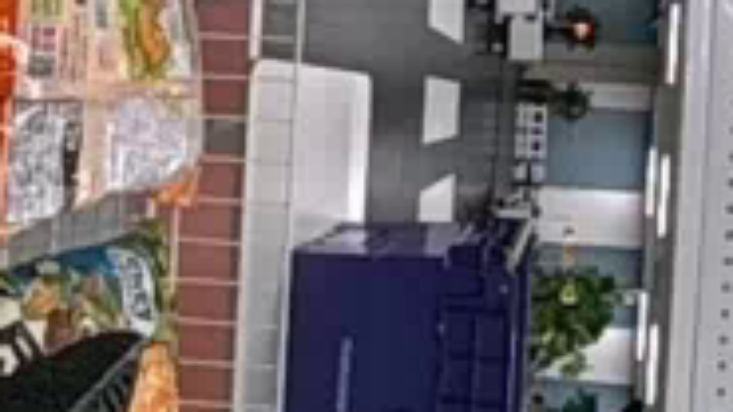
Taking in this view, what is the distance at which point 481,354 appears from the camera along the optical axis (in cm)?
118.2

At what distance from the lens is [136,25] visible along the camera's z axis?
43.4cm

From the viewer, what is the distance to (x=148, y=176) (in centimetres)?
47.0

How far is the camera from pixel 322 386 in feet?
4.118

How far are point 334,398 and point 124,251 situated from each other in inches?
31.39

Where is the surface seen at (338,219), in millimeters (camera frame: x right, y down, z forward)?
(-40, 20, 1457)

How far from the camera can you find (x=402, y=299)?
1.204 metres

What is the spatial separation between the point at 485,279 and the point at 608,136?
1104.9cm

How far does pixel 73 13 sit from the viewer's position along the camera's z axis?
38.6cm

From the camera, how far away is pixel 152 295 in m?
0.517

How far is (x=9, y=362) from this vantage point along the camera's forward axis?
405 millimetres

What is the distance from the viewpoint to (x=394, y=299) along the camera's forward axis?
1.207m

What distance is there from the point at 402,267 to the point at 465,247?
0.091m

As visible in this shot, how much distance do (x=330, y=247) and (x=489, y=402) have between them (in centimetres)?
31.6

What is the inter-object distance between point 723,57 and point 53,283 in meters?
0.387

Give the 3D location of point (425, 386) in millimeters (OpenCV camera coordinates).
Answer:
(86, 245, 1211)

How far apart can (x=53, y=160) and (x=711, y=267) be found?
1.205ft

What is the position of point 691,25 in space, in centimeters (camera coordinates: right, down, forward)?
(19.9, -11.0, 49.6)
